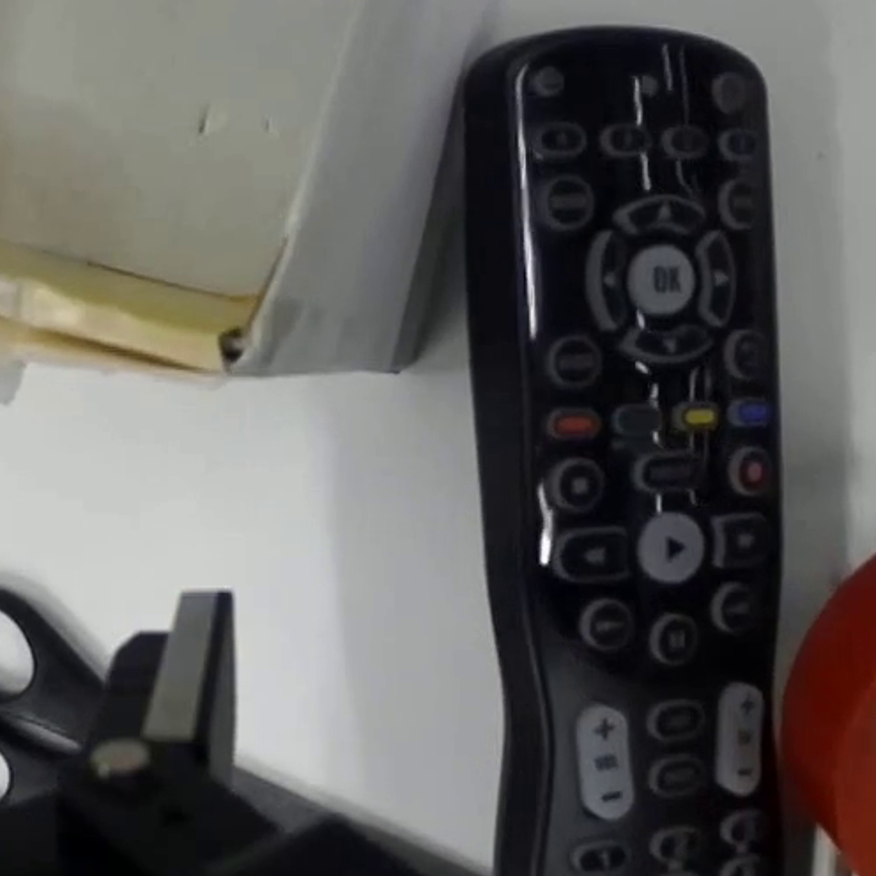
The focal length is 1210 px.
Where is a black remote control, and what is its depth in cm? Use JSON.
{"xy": [616, 112], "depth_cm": 17.8}
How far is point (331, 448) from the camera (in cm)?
23.1
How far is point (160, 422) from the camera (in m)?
0.24
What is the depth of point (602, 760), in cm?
18.5
